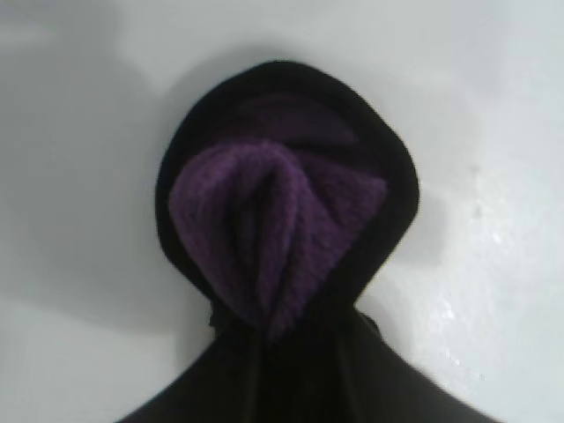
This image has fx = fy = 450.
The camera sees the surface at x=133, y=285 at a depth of 15 centimeters.
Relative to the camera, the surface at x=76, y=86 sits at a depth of 14 centimeters.
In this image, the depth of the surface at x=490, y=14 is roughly 14 centimeters.
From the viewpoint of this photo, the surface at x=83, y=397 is 16 centimeters away.
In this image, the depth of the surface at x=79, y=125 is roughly 14 centimeters.
